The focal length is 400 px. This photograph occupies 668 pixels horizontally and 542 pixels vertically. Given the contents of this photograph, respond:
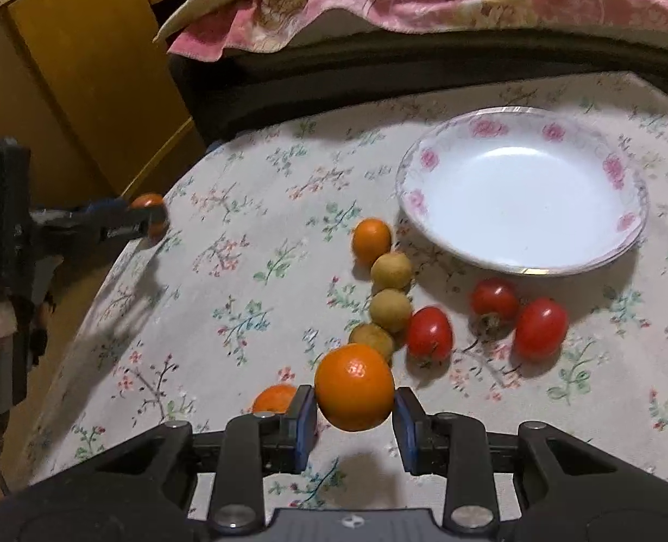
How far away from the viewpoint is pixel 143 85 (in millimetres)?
751

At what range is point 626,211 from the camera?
0.728 ft

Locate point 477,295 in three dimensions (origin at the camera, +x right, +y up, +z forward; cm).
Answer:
(8.2, -1.3, 22.2)

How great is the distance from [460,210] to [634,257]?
0.132 m

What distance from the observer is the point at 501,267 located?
21.1 cm

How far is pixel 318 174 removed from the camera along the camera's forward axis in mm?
361

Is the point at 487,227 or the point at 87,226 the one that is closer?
the point at 87,226

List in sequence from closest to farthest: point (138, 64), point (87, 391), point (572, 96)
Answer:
point (87, 391), point (572, 96), point (138, 64)

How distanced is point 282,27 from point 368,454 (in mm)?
410

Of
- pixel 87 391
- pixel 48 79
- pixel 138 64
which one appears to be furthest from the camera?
pixel 138 64

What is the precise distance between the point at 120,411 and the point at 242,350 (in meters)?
0.106

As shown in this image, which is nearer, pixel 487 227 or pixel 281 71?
pixel 487 227

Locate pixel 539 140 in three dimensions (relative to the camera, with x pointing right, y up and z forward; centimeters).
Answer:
(17.0, 11.3, 29.7)

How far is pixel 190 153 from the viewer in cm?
92.9

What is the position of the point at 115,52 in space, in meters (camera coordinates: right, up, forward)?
(-0.451, 0.457, 0.660)

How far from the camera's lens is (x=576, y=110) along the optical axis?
1.082 feet

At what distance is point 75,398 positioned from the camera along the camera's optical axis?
273 millimetres

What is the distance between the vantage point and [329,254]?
301 mm

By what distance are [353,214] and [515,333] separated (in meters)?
0.164

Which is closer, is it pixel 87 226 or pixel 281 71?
pixel 87 226

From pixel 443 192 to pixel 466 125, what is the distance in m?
0.073

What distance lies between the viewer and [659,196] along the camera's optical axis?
24.3 cm

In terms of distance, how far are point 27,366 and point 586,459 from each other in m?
0.324
